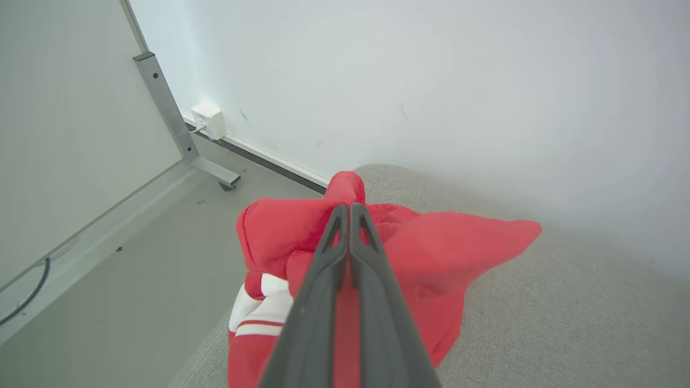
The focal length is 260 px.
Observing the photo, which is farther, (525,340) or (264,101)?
(264,101)

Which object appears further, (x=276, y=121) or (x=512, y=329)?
(x=276, y=121)

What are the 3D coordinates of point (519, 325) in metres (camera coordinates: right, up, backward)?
(0.184, -0.126, -0.272)

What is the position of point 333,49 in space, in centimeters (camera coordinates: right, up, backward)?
(-2.3, 28.8, -47.3)

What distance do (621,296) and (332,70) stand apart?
55.8 cm

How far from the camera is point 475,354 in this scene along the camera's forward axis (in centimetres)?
25.1

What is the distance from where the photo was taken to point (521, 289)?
30.1 centimetres

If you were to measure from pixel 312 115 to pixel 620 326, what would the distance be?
0.601 meters

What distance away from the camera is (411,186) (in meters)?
0.406

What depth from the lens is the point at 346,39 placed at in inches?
17.76

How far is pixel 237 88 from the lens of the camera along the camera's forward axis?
2.089 feet

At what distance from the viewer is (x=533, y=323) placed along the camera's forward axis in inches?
10.78

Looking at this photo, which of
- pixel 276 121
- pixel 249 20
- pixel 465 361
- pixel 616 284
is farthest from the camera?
pixel 276 121

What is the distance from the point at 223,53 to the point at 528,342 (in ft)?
2.467

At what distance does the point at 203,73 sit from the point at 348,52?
42.2 centimetres

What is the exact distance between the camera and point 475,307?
11.13 inches

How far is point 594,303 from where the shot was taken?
0.295 metres
